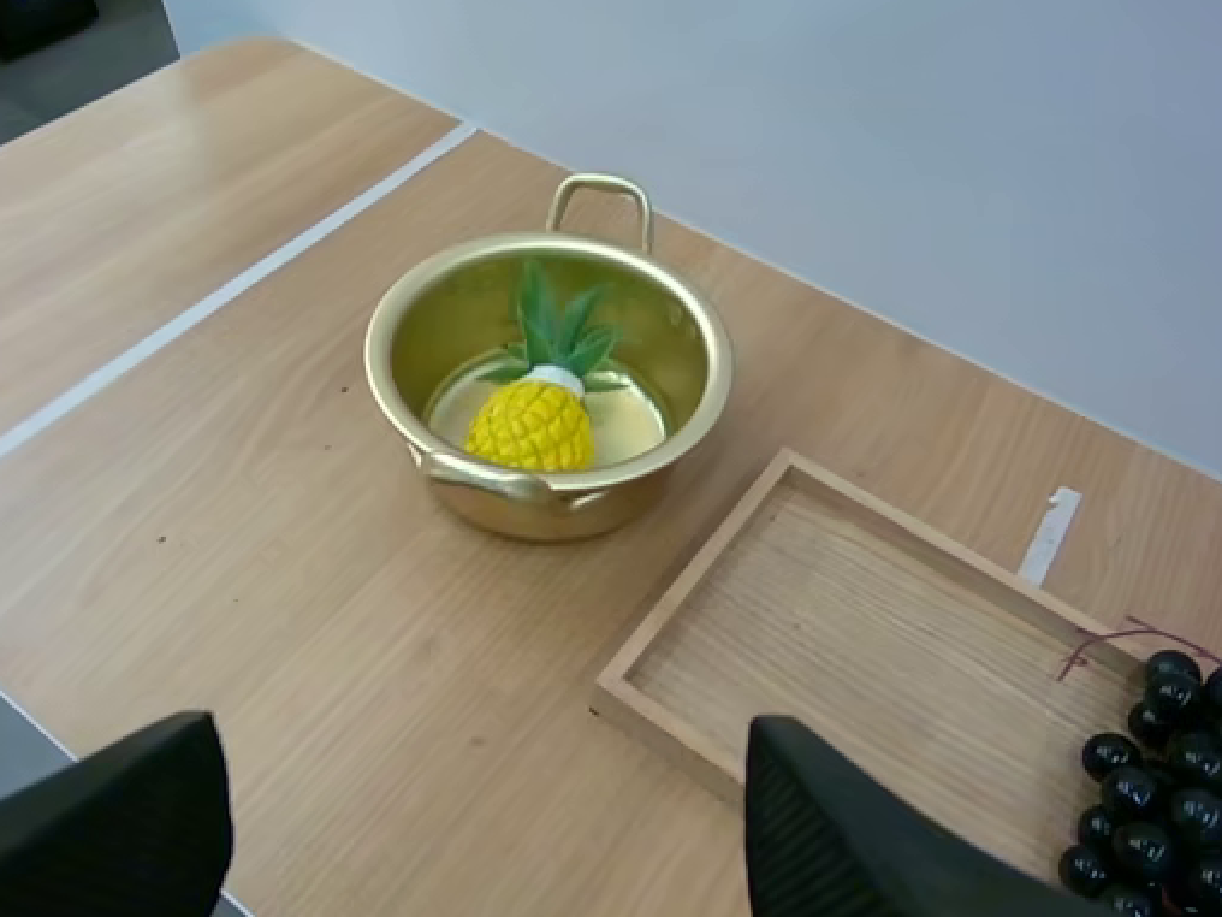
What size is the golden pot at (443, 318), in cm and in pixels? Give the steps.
True size: about 16.0 cm
Edge pixels: (476, 239), (637, 513)
Size in the image = sqrt((637 - 476)^2 + (513 - 239)^2) = 318 px
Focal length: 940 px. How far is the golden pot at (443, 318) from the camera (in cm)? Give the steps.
Depth = focal length * true size / size in the image = 940 * 16.0 / 318 = 47.3 cm
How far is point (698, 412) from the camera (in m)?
0.41
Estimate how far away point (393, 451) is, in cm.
47.2
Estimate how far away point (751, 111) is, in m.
0.52
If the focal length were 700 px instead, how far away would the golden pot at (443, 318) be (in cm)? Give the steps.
Depth = focal length * true size / size in the image = 700 * 16.0 / 318 = 35.2 cm
